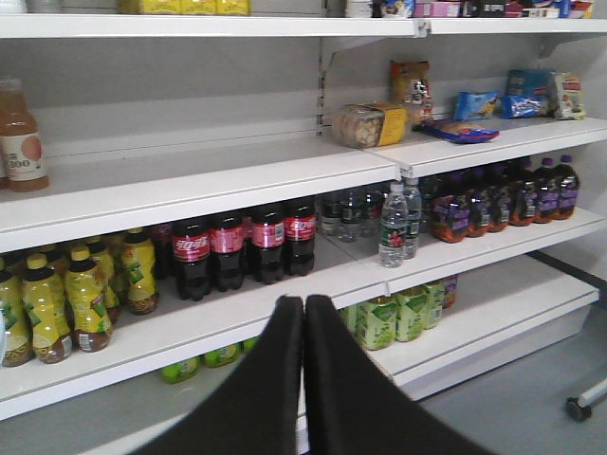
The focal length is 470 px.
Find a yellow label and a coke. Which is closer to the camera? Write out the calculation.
Yellow label: pixel (85, 286), depth ~ 84.7 cm
Coke: pixel (191, 232), depth ~ 100.1 cm
Depths: 84.7 < 100.1
Closer: yellow label
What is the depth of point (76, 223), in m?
0.745
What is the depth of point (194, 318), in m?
0.996
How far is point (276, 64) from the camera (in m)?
1.188
